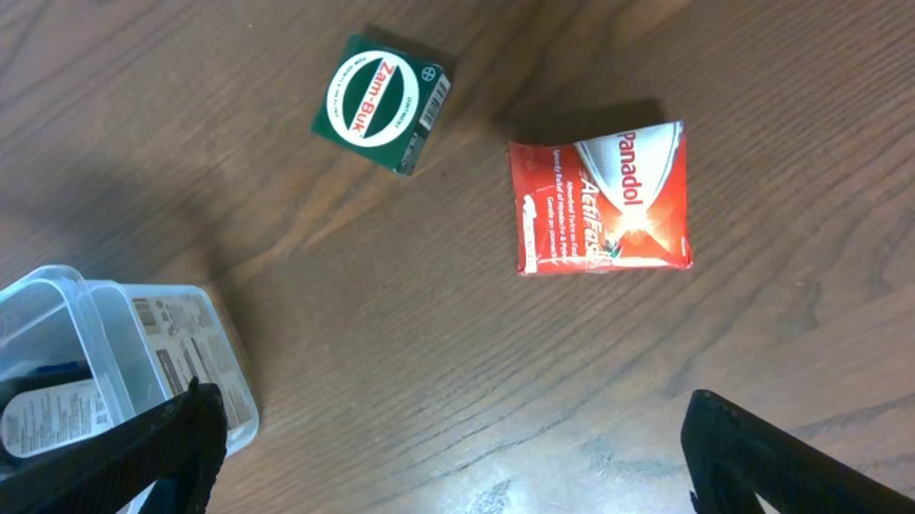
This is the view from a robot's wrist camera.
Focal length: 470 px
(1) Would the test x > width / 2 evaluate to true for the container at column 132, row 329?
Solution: No.
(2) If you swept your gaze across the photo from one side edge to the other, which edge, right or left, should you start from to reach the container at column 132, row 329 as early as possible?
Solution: Left.
